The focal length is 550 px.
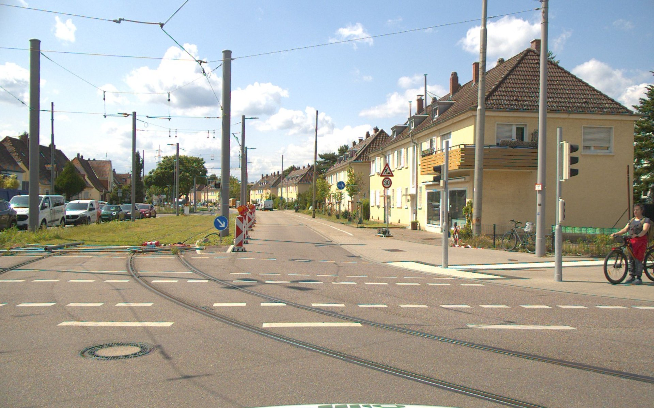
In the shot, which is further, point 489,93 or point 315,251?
point 489,93

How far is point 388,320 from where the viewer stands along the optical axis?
7.58 m

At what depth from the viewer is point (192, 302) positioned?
8809 millimetres

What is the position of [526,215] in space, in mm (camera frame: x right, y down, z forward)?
(10064, 741, 28488)

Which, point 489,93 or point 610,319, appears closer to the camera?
point 610,319

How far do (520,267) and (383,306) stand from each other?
26.0 feet

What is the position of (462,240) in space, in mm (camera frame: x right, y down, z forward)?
(5420, 1593, 22851)

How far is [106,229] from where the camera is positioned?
33.1 meters

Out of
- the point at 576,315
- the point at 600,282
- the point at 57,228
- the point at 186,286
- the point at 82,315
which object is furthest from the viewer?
the point at 57,228

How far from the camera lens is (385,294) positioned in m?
10.1

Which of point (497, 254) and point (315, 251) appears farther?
point (315, 251)

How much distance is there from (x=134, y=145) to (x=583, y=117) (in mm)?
33571

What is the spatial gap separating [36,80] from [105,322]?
22.0 m

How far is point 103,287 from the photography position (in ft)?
33.1

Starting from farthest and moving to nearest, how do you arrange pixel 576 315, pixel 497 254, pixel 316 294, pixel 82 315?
pixel 497 254
pixel 316 294
pixel 576 315
pixel 82 315

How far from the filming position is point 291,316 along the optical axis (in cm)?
770

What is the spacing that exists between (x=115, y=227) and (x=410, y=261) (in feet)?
81.4

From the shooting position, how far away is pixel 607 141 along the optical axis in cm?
2919

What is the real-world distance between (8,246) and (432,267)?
14412 millimetres

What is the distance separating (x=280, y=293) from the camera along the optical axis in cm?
987

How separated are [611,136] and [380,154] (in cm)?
2391

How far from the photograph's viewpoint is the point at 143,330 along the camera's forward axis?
22.0 feet

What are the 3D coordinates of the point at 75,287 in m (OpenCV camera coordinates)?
(-4.71, 1.51, 10.09)
